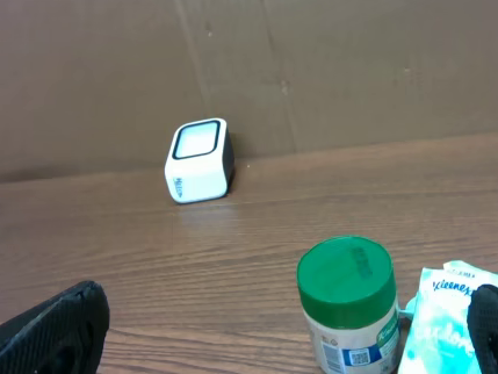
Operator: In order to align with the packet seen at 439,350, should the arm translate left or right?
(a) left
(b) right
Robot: (b) right
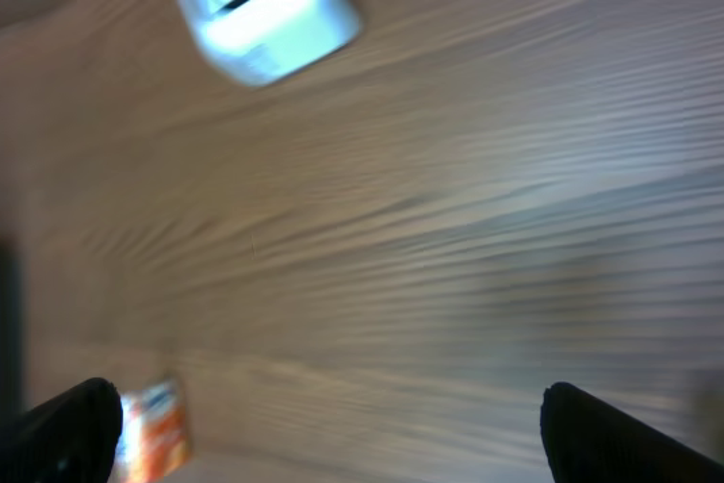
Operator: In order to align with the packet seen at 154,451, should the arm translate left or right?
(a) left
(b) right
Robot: (a) left
